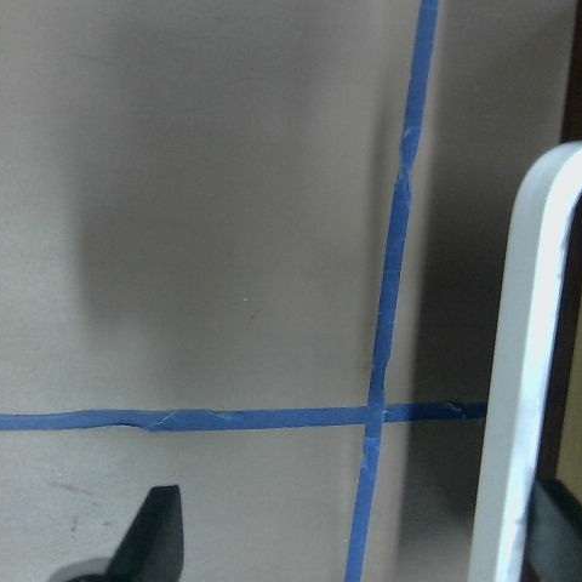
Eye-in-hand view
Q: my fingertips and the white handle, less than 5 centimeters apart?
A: Nope.
